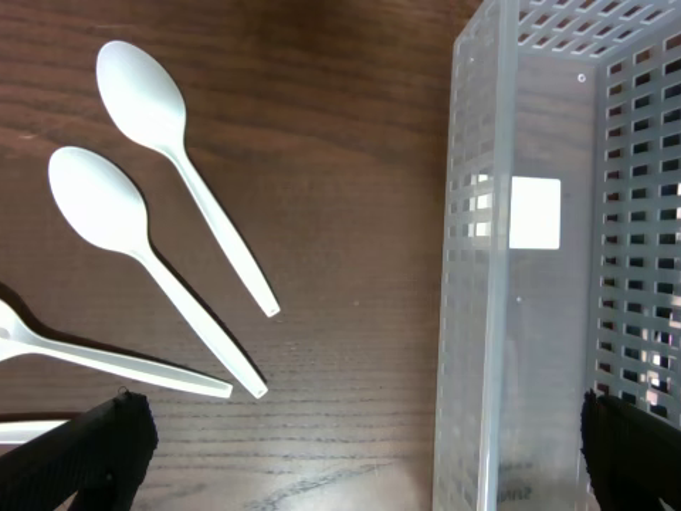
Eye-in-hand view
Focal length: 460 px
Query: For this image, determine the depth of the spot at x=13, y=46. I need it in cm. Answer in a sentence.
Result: The depth at the spot at x=13, y=46 is 24.0 centimetres.
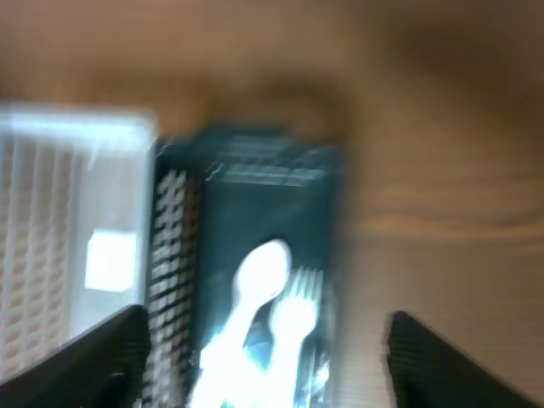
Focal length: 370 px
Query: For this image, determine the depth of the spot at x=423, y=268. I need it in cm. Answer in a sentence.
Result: The depth at the spot at x=423, y=268 is 29.9 centimetres.
